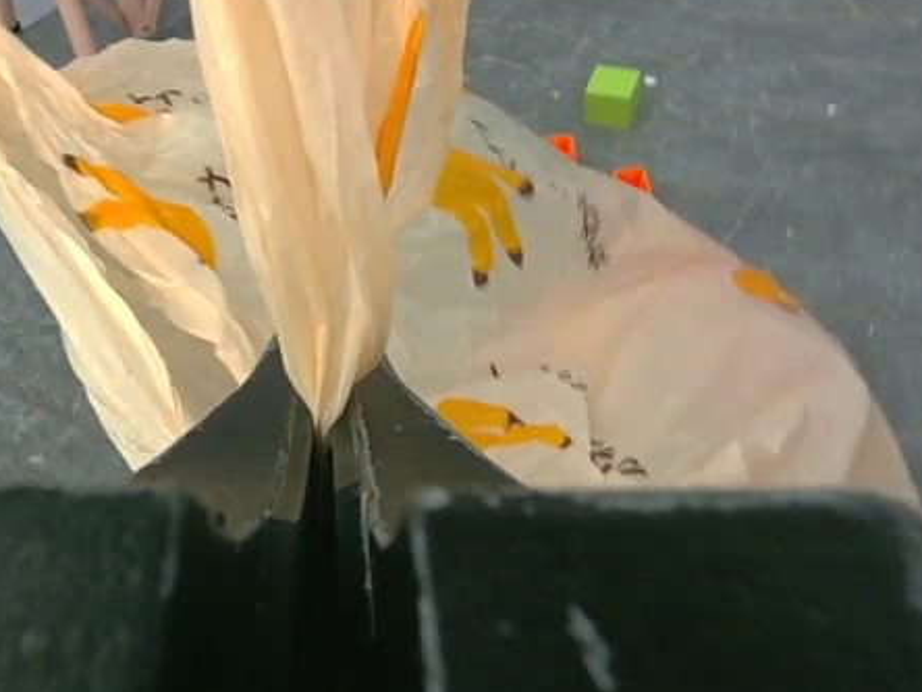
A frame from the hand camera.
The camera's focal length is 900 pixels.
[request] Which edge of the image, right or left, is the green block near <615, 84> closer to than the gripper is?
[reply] right
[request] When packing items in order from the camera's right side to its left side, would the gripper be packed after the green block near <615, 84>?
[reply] yes
